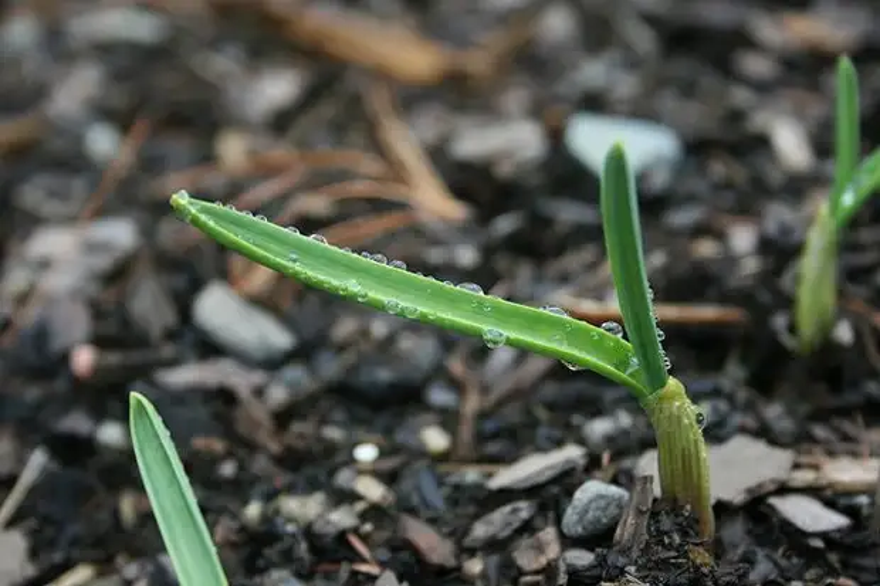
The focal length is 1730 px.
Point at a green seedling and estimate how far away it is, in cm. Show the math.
Location: (507, 315)
Endpoints: (179, 192), (703, 422)
Span in pixels = sqrt((703 - 179)**2 + (422 - 192)**2) = 572 px
Actual span ~ 7.1 cm
Distance = focal length * actual span / span in pixels = 1730 * 7.1 / 572 = 21.5 cm
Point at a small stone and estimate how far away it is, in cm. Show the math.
Location: (735, 468)
Endpoints: (636, 471), (792, 466)
Span in pixels = sqrt((792 - 636)**2 + (471 - 466)**2) = 156 px
Actual span ~ 2.2 cm
Distance = focal length * actual span / span in pixels = 1730 * 2.2 / 156 = 24.4 cm
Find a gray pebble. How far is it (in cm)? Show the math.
Location: (240, 325)
Endpoints: (196, 297), (287, 352)
Span in pixels = sqrt((287 - 196)**2 + (352 - 297)**2) = 106 px
Actual span ~ 1.8 cm
Distance = focal length * actual span / span in pixels = 1730 * 1.8 / 106 = 29.4 cm
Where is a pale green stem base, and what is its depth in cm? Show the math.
Location: (682, 453)
Endpoints: (669, 379), (704, 538)
Span in pixels = sqrt((704 - 669)**2 + (538 - 379)**2) = 163 px
Actual span ~ 2.1 cm
Distance = focal length * actual span / span in pixels = 1730 * 2.1 / 163 = 22.3 cm
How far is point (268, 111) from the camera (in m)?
0.366
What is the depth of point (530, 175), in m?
0.330
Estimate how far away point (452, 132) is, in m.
0.351
